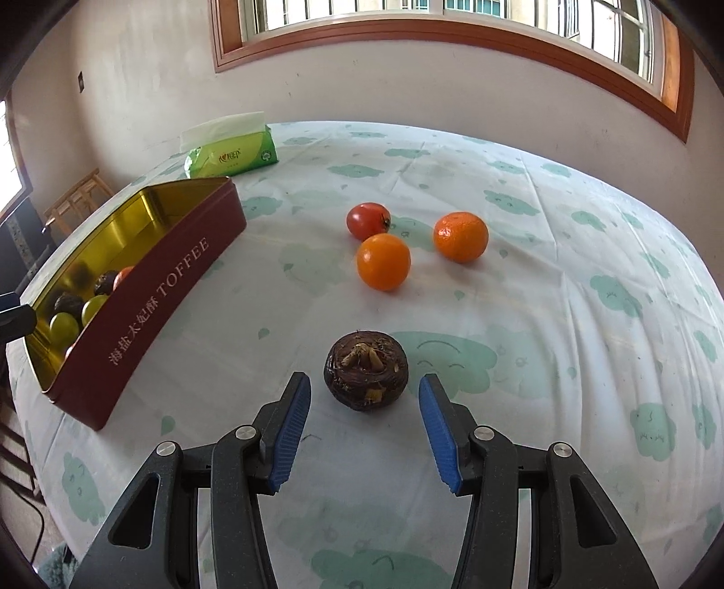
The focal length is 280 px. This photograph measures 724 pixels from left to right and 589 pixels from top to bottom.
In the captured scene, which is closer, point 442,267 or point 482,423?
point 482,423

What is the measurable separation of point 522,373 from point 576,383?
0.040 metres

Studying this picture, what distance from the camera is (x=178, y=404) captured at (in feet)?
0.426

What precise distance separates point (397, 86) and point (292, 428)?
800 millimetres

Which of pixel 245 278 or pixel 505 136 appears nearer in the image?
pixel 245 278

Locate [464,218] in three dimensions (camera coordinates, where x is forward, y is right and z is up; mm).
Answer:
(181, 72, 63)

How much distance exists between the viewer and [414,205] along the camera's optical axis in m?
0.252

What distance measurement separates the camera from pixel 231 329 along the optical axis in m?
0.165

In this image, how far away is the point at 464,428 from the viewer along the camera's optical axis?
0.078 meters

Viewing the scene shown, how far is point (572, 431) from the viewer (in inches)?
4.32

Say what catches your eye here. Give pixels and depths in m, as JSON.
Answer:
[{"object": "tomato", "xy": [368, 221], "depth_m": 0.199}, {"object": "brown corm", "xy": [365, 377], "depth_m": 0.119}, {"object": "tin", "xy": [150, 290], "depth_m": 0.150}]

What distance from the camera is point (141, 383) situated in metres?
0.137

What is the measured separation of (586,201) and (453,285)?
1.038 ft

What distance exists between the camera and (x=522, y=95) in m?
0.452

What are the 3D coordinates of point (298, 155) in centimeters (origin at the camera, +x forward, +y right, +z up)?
(36.8, -9.6, 22.7)

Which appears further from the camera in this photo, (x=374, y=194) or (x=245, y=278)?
(x=374, y=194)

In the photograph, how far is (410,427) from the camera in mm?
124

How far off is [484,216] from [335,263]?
0.152 m
